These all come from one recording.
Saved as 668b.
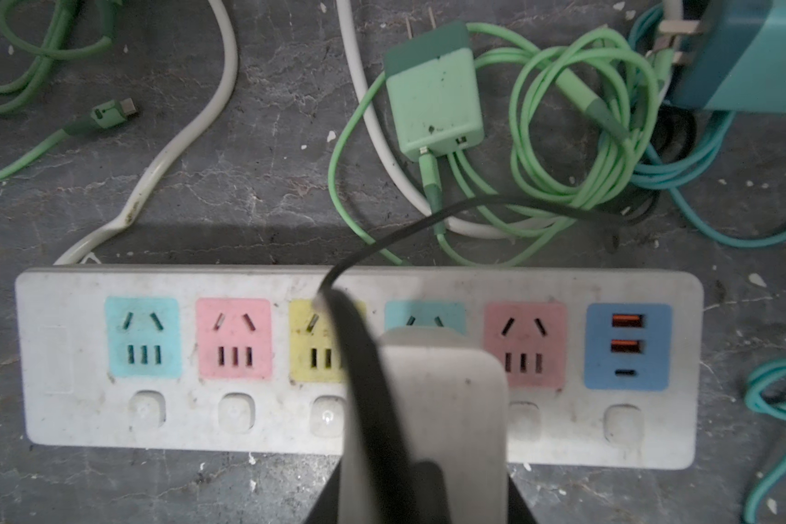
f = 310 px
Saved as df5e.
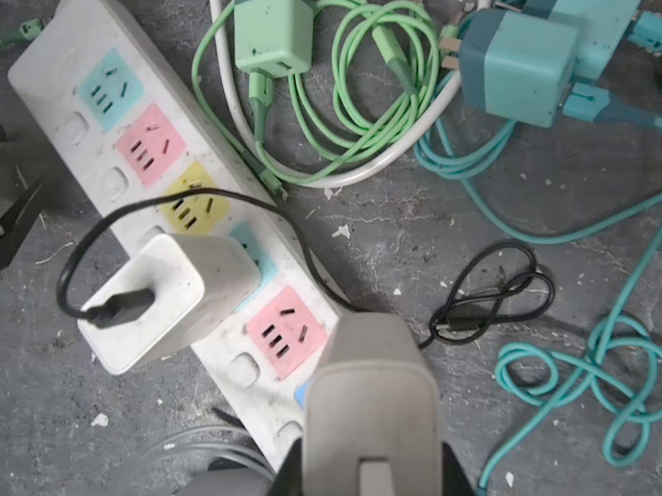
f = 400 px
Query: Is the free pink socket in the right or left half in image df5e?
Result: left
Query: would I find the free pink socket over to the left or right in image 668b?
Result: right
